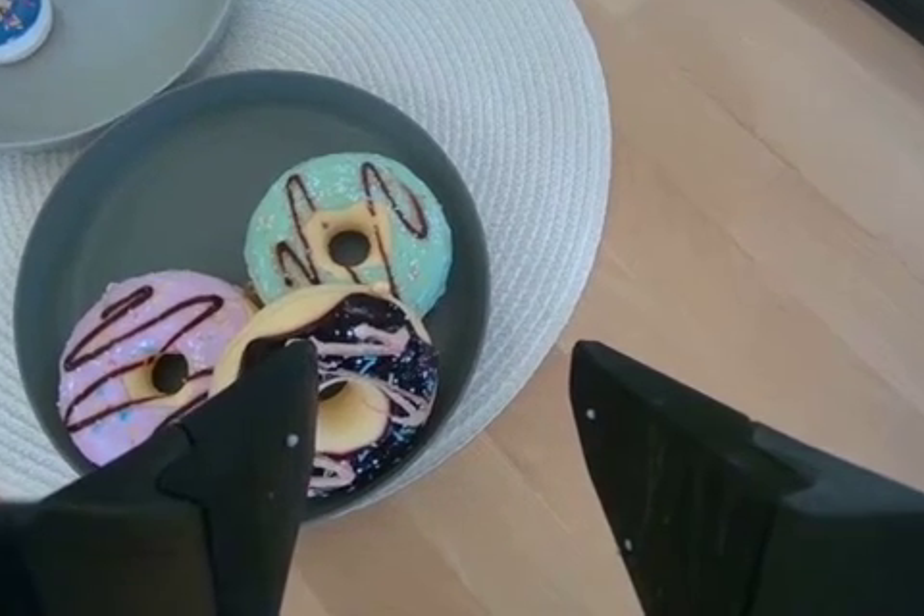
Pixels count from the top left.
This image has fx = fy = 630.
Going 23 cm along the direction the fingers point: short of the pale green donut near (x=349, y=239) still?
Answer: no
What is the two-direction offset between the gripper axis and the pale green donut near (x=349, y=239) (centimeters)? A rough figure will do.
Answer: Go 3 cm to the left and 2 cm down.
